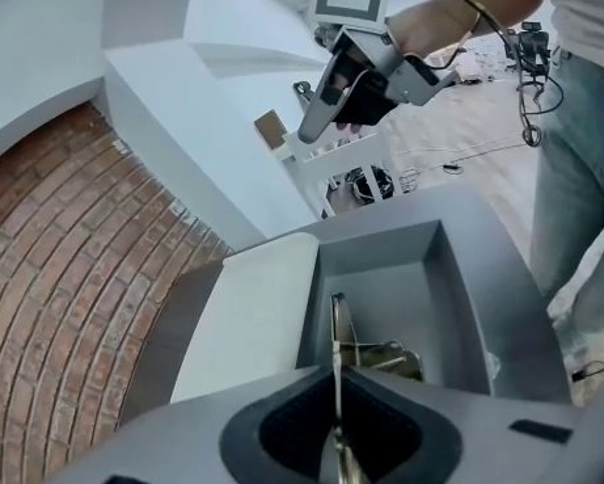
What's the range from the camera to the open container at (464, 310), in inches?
4.0 inches.
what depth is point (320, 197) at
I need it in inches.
Roughly 35.8 inches.
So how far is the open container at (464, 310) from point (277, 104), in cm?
Estimated: 191.2 centimetres.
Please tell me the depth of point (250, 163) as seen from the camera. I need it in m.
About 0.815 metres.
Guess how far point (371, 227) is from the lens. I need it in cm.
It's roughly 27.2 centimetres from the lens.
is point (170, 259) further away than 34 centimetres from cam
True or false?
true
